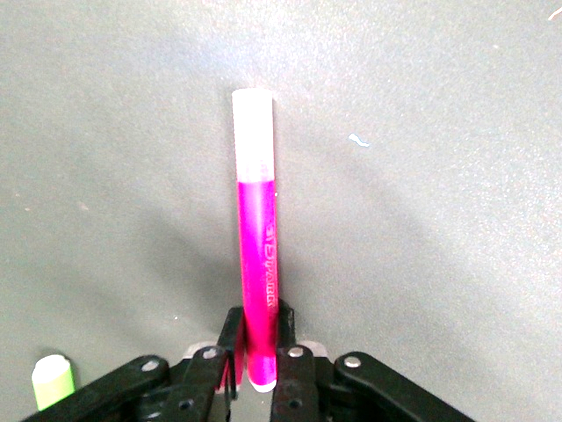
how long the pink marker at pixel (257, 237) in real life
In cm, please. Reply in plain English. The estimated length of the pink marker at pixel (257, 237) is 13.0 centimetres.
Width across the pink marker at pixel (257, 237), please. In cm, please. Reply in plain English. The width across the pink marker at pixel (257, 237) works out to 1.5 centimetres.
